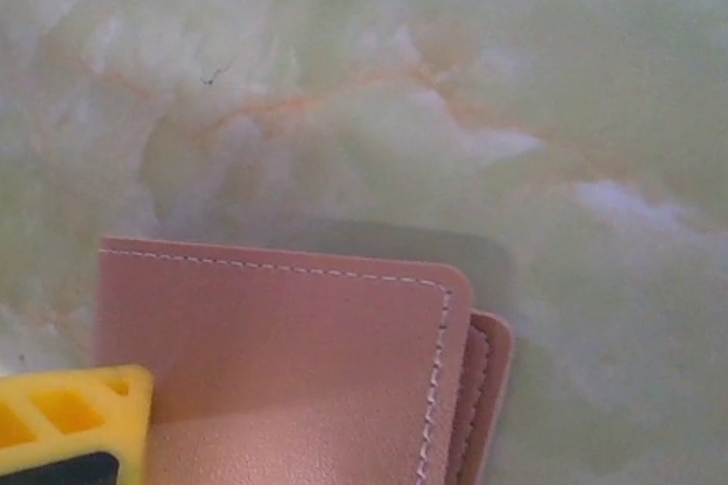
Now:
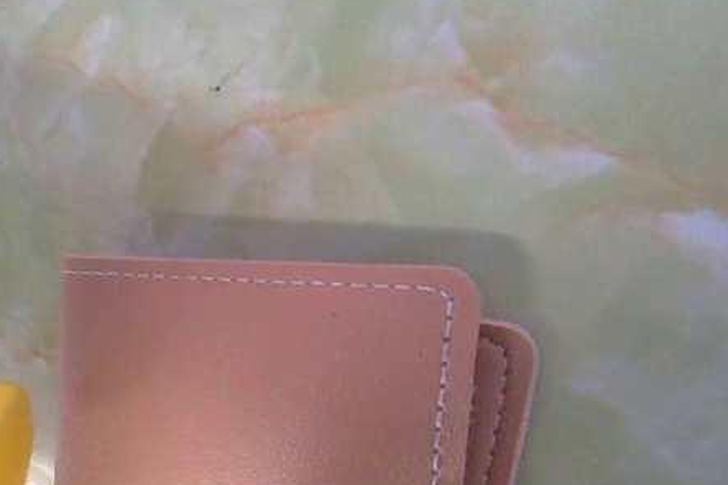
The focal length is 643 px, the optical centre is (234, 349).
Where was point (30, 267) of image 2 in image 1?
[41, 242]
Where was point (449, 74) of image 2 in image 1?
[405, 70]
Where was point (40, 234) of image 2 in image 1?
[51, 212]
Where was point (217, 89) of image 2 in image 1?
[210, 83]
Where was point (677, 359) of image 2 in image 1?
[589, 302]
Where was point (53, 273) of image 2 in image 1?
[63, 247]
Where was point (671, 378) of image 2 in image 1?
[584, 319]
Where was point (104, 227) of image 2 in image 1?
[109, 205]
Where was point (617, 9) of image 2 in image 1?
[538, 17]
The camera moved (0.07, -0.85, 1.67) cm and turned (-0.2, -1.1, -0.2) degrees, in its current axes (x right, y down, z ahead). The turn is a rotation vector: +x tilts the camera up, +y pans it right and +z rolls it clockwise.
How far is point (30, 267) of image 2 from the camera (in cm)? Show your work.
In image 1: (41, 242)
Lens distortion: small
Without the rotation = (41, 242) rotated by (0.2, 1.1, 0.2) degrees = (55, 240)
Shift in y = 240 - 267 = -27 px
Pixels from centre = 240 - 349 = -109 px
Depth = (focal length * move down - pixels from centre * move ahead) / shift = (643 * (-0.85) - (-109) * 1.67) / (-27) = (-546.55 - (-182.03)) / (-27) = -364.52 / (-27) = 13.5 cm
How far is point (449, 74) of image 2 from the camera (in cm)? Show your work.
In image 1: (405, 70)
Lens distortion: small
Without the rotation = (405, 70) rotated by (0.2, 1.1, 0.2) degrees = (420, 66)
Shift in x = 420 - 449 = -29 px
Pixels from centre = 420 - 234 = 186 px
Depth = (focal length * move right - pixels from centre * move ahead) / shift = (643 * 0.07 - 186 * 1.67) / (-29) = (45.01 - 310.62) / (-29) = -265.61 / (-29) = 9.2 cm
